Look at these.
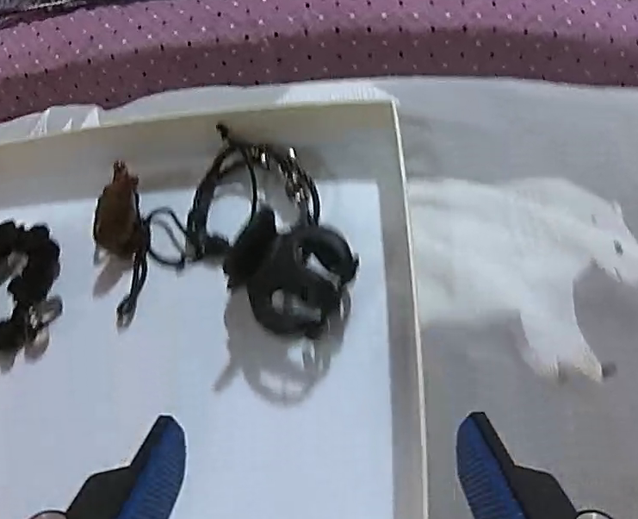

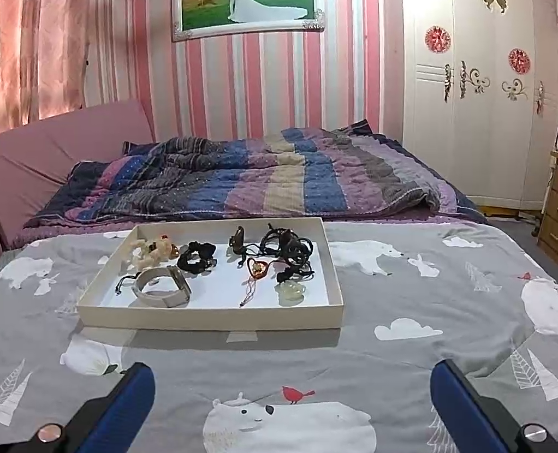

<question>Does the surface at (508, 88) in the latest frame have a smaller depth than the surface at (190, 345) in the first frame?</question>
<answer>no</answer>
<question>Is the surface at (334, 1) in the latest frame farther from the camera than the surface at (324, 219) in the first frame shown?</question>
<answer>yes</answer>
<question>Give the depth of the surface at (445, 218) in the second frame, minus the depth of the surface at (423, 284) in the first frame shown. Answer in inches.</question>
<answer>39.8 in</answer>
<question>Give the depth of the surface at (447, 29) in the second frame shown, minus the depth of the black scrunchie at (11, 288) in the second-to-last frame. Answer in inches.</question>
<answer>69.7 in</answer>
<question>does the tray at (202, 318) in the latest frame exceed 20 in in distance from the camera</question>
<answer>no</answer>
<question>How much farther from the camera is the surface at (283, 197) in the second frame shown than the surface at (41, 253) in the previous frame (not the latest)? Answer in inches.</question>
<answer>44.5 in</answer>
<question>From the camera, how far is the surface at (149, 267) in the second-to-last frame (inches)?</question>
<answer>9.8 in</answer>
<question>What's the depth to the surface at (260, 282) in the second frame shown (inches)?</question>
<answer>18.1 in</answer>
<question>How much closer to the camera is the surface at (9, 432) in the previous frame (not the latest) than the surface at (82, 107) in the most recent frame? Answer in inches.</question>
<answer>74.3 in</answer>
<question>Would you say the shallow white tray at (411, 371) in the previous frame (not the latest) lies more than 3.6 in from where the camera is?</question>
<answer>yes</answer>
